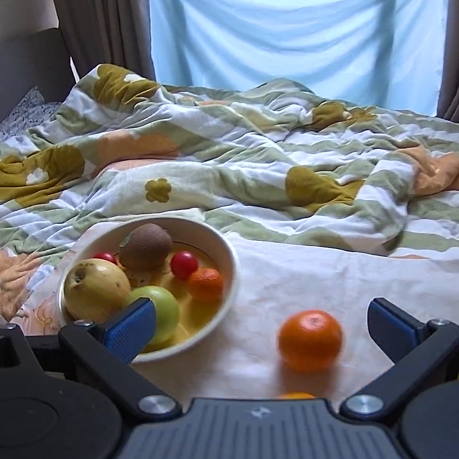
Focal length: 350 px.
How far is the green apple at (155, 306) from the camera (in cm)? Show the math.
True size ≈ 4.8 cm
Endpoints: (145, 286), (171, 336)
Size in the image = √((171 - 145)² + (336 - 286)²) = 56 px
Depth = focal length × true size / size in the image = 350 × 4.8 / 56 = 30.0 cm
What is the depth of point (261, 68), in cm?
143.0
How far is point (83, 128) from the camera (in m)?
0.999
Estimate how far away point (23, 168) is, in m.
0.849
